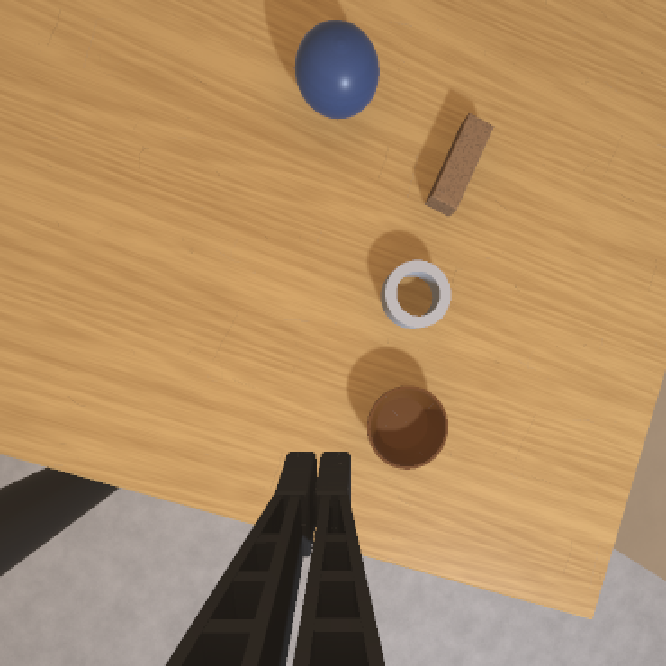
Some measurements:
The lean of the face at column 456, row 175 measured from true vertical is 90 deg.
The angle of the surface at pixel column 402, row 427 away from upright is 90 deg.
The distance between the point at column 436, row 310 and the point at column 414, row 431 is 90 mm.
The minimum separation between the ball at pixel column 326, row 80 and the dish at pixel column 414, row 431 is 189 mm.
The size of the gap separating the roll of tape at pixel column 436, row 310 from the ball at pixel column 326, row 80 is 106 mm.
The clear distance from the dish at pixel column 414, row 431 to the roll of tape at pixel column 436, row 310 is 41 mm.
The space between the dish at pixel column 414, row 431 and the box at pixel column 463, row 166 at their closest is 131 mm.
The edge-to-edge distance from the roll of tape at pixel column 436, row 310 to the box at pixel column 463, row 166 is 44 mm.
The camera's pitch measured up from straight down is 5 deg.
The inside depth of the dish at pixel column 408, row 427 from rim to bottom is 18 mm.
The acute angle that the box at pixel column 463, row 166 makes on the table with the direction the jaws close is 65 deg.
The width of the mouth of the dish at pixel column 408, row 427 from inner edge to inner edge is 54 mm.
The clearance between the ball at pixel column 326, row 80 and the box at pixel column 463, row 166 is 66 mm.
